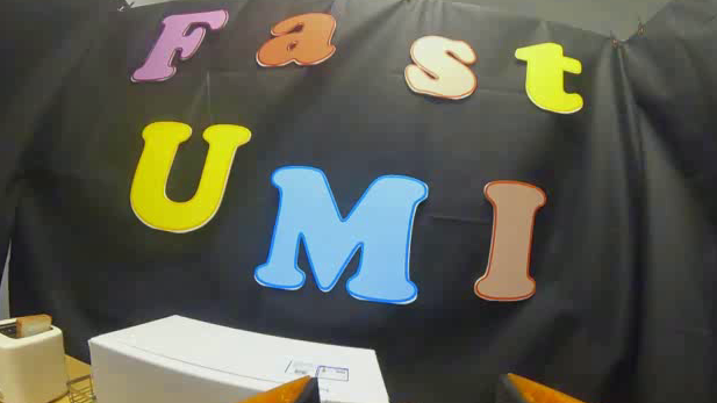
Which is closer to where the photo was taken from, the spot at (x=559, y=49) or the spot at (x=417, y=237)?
The spot at (x=417, y=237).
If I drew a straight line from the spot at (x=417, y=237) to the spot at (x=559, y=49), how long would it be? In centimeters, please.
About 74.6 cm.
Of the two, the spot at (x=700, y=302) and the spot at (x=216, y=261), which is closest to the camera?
The spot at (x=700, y=302).
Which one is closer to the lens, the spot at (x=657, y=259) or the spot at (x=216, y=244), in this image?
The spot at (x=657, y=259).
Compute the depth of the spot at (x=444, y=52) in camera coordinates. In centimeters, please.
About 90.7 cm.
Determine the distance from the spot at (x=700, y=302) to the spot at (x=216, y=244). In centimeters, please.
About 100.5 cm.
